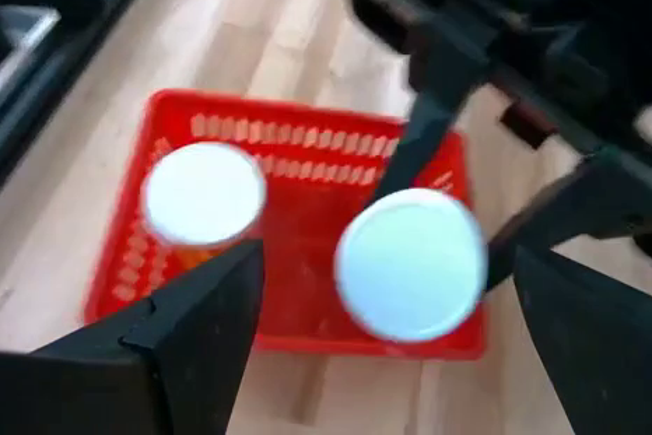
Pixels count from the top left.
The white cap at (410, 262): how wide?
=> 3.7 cm
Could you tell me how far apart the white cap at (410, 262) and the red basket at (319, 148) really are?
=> 13.5 cm
